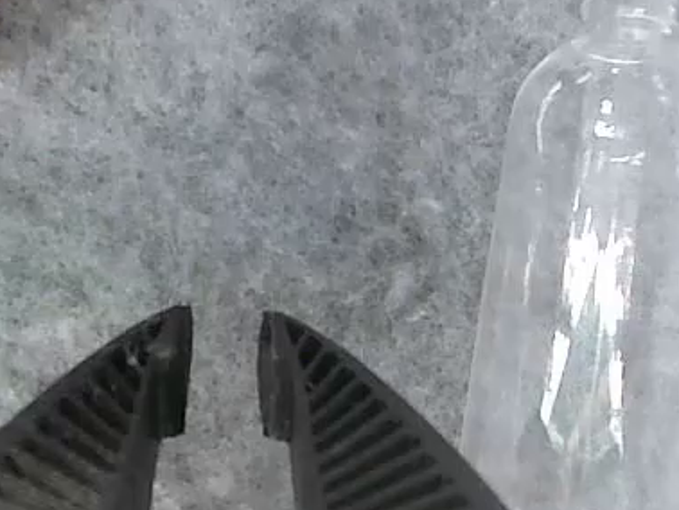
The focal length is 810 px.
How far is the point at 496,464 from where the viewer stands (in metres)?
0.17

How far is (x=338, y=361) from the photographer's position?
123 millimetres

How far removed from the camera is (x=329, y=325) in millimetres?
161

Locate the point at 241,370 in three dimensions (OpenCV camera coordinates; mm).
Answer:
(-19, 22, 154)

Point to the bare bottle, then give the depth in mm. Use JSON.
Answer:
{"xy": [602, 295], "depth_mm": 184}

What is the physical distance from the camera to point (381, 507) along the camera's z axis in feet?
0.31

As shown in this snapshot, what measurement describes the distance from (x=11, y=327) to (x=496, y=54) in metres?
0.12

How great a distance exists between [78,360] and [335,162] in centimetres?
6.3

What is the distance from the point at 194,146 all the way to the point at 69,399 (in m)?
0.07

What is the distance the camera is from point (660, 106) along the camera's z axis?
7.81 inches

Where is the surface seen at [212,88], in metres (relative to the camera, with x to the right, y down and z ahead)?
(-0.025, -0.033, 0.158)

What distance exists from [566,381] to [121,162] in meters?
0.10

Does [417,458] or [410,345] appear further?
[410,345]

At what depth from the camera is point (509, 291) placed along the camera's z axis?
6.94 inches

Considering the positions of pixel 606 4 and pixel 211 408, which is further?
pixel 606 4

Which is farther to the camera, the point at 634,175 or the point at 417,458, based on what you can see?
the point at 634,175

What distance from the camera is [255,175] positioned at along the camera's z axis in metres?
0.16

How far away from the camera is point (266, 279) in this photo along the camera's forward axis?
15.7cm
